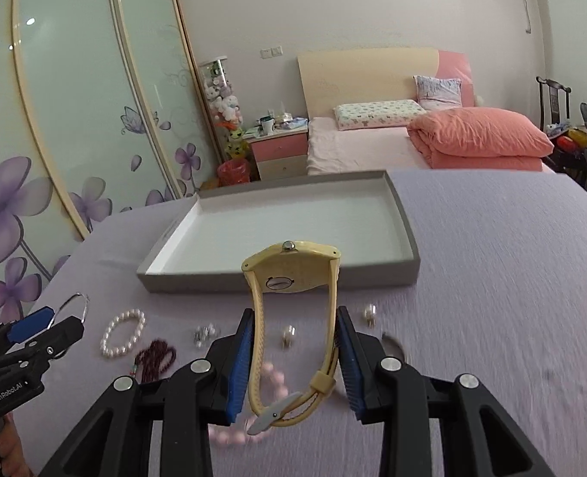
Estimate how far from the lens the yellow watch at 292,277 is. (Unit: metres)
Around 0.131 metres
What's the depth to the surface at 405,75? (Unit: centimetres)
Around 172.5 centimetres
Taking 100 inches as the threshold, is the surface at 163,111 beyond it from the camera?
No
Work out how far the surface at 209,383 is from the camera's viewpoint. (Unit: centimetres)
Around 6.7 centimetres
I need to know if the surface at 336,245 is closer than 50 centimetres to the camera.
Yes
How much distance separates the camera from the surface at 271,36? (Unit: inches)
Around 67.3 inches
